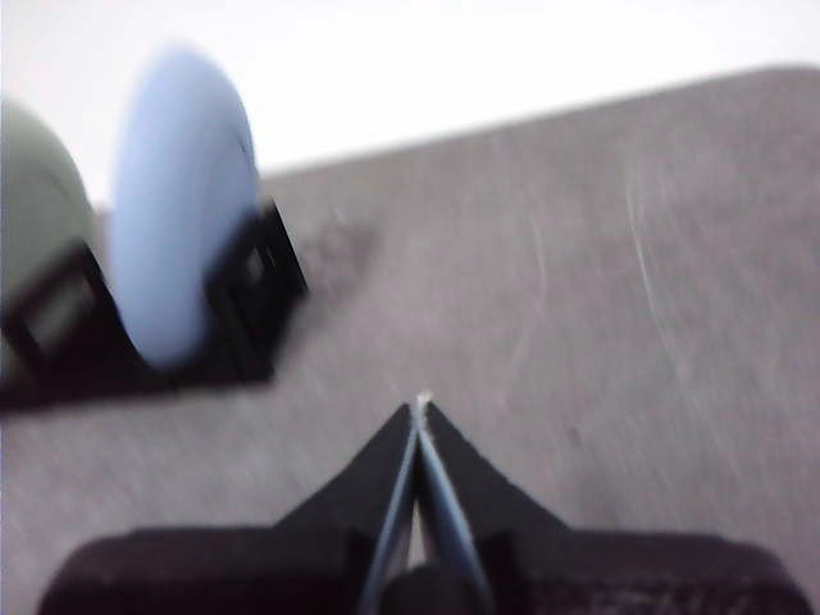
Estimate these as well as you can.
To center the gripper on the blue plate @ (x=180, y=206), go left or right? Left.
Moving forward 400 mm along where it's aimed, does the hand stay short of the blue plate @ (x=180, y=206)? (Y/N) N.
Along the gripper frame's vertical axis, how far is the blue plate @ (x=180, y=206) from where the gripper points? Up by 8 mm.
